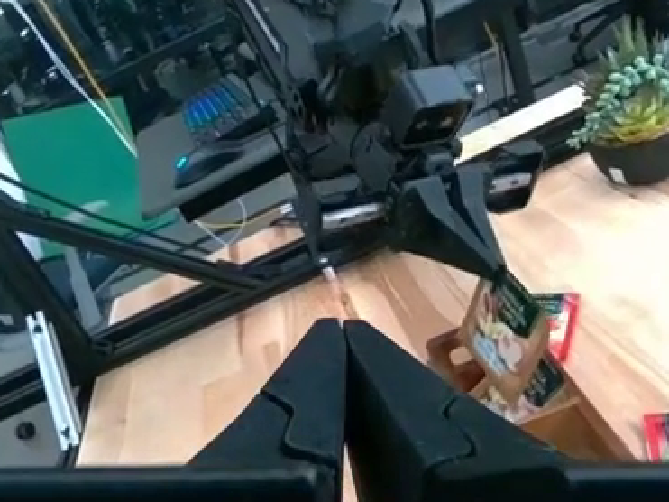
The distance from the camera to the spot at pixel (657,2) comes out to 278.2 centimeters.
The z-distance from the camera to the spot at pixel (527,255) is 57.8 centimeters.
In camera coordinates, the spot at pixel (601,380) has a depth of 42.8 centimeters.
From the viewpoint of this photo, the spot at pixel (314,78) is 48.8 centimeters away.
